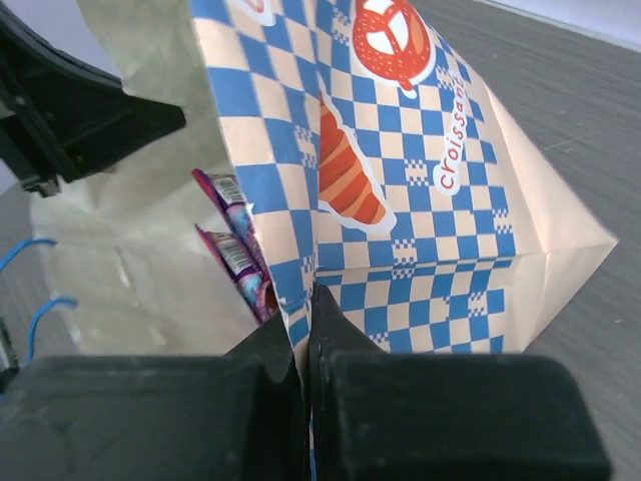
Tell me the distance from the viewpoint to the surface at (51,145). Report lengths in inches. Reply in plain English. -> The depth of the surface at (51,145) is 8.8 inches.
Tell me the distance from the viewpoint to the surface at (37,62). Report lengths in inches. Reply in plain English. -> Measured from the camera, the surface at (37,62) is 8.0 inches away.
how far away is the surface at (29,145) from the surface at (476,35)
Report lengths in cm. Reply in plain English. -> The Euclidean distance from the surface at (476,35) to the surface at (29,145) measures 47.9 centimeters.
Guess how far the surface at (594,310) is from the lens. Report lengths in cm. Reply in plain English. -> The camera sees the surface at (594,310) at a depth of 30.8 centimeters.
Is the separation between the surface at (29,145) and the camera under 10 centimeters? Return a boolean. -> false
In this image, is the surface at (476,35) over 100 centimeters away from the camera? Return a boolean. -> false
